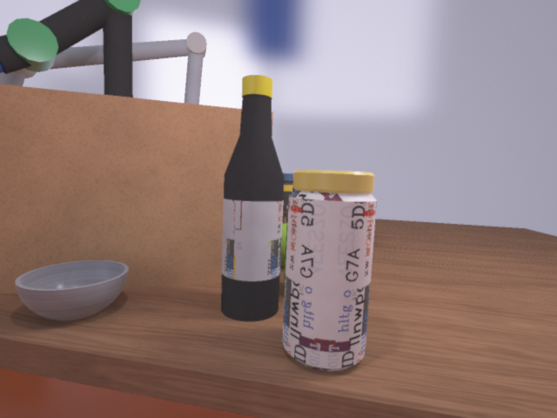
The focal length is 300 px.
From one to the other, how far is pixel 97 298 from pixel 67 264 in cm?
8.4

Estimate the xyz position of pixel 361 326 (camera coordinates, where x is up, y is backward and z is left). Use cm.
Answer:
(-8.5, -21.5, -6.0)

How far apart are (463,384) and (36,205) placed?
16.75 inches

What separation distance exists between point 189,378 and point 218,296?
128 millimetres

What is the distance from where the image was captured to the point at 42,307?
24.8 centimetres

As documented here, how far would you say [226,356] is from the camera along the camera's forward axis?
0.747ft

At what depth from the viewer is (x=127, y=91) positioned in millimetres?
675

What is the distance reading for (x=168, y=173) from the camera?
1.156 ft

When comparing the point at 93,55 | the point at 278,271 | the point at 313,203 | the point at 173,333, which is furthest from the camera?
the point at 93,55

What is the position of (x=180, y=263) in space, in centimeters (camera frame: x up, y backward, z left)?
(-6.7, -36.8, 12.1)

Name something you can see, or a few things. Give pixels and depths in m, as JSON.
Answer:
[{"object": "bowl", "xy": [72, 298], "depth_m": 0.250}, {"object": "jar", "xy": [328, 267], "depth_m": 0.202}, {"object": "bottle", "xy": [252, 212], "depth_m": 0.273}]

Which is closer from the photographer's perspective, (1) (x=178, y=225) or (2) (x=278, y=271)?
(2) (x=278, y=271)

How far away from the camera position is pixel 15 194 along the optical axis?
1.036 feet

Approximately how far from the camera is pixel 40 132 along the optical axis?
31.5 cm

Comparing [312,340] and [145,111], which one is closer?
[312,340]

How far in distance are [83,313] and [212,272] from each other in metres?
0.15

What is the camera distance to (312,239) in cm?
20.4

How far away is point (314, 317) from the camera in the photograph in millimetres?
207
